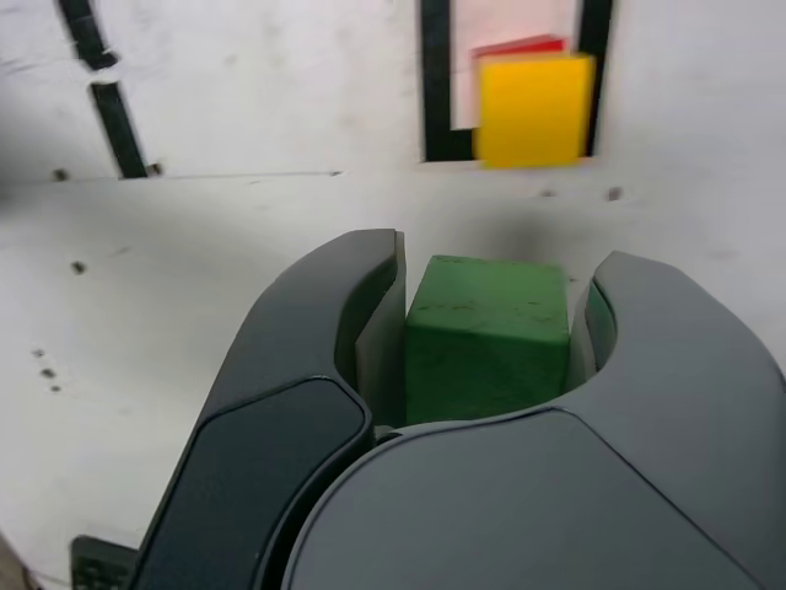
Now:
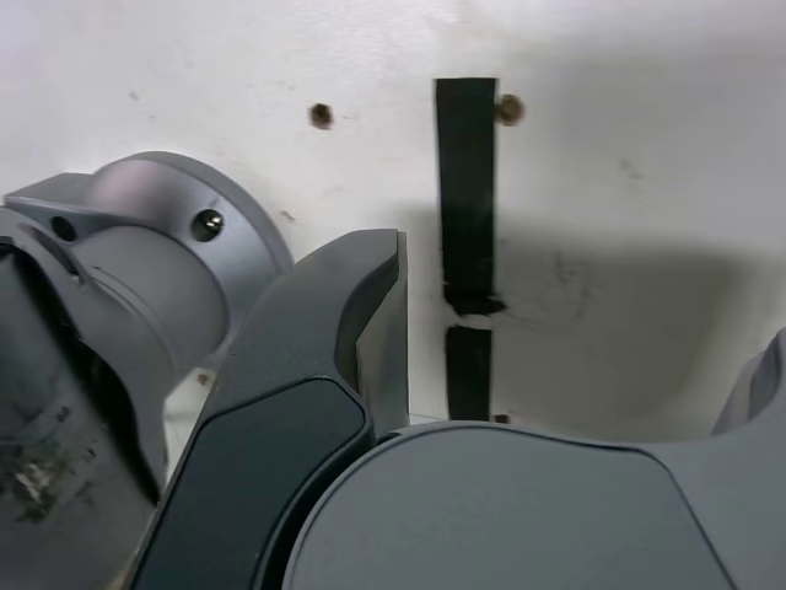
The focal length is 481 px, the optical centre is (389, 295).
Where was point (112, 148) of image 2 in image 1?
out of view
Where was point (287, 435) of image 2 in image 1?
on the gripper
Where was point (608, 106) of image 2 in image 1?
out of view
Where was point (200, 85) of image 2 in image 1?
out of view
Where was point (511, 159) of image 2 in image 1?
out of view
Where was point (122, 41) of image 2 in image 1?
out of view
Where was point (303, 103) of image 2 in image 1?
out of view
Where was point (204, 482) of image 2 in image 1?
on the gripper
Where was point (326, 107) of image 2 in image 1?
out of view
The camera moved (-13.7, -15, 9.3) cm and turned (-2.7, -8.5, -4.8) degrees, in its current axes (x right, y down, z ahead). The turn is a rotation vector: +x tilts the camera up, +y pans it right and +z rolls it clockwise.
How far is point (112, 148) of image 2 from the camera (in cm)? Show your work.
In image 1: out of view, so can't triangulate
Estimated depth ≈ 19.8 cm
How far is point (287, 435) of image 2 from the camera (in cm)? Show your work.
In image 1: it moves with the camera, so can't triangulate
Estimated depth ≈ 6.8 cm
